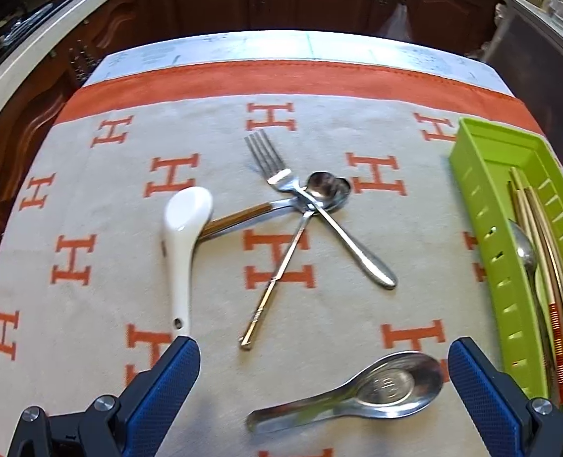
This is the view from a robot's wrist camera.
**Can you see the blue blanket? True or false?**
False

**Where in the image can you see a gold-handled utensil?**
273,286

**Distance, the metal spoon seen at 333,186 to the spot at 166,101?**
8.5 inches

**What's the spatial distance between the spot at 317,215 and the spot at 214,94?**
7.3 inches

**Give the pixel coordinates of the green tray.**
481,197

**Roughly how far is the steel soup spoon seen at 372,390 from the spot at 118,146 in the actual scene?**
12.1 inches

